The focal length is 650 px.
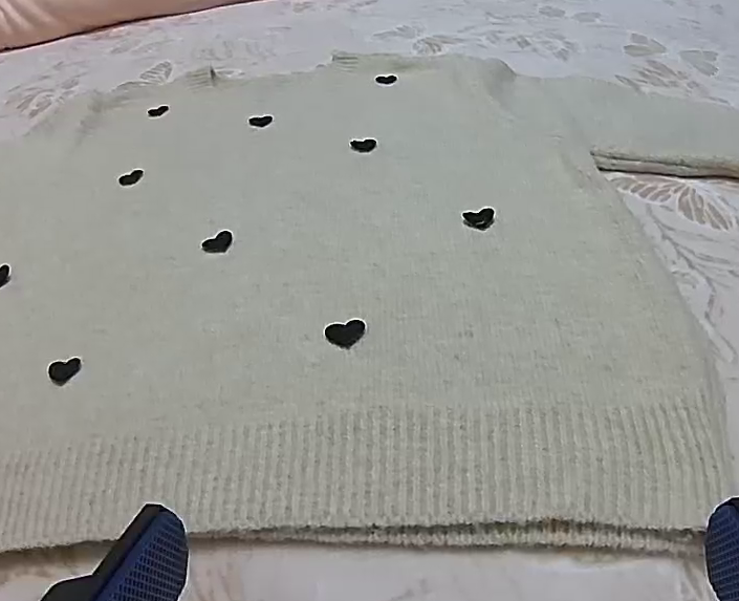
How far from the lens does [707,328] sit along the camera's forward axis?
12.84 inches

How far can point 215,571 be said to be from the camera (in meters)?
0.24

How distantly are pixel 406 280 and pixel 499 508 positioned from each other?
15.2cm

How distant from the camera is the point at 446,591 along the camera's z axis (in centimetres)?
22.8

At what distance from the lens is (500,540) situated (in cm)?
23.8

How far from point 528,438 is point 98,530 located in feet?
0.62

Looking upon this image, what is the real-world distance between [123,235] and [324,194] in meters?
0.14

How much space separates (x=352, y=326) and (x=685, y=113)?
1.364 ft

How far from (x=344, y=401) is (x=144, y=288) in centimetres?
15.7

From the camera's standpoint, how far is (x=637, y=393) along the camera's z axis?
278 mm

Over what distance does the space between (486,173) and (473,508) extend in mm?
269

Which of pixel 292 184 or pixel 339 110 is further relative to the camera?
pixel 339 110

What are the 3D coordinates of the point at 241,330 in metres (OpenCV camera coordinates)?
(-0.068, 0.016, 0.338)

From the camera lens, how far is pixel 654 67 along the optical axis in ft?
2.18

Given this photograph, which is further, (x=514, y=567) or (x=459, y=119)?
(x=459, y=119)

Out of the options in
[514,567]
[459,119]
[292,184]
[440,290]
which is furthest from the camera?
[459,119]

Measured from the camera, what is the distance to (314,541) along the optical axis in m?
0.25

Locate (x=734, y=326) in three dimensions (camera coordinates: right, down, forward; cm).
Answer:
(20.5, 1.3, 32.6)

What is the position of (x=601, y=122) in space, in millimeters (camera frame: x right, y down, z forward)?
(198, -157, 525)

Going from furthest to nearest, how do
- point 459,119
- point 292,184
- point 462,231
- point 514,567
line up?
1. point 459,119
2. point 292,184
3. point 462,231
4. point 514,567

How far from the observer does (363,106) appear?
552mm

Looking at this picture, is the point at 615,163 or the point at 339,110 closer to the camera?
the point at 615,163

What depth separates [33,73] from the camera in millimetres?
799
